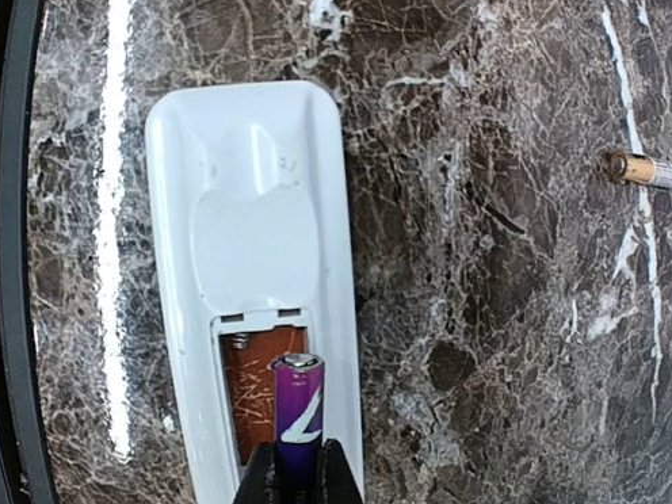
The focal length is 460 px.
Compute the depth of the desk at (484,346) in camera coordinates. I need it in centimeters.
around 14.4 centimeters
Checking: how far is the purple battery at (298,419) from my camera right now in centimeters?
around 8.6 centimeters
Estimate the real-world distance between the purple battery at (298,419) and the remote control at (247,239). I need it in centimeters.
around 4.2 centimeters
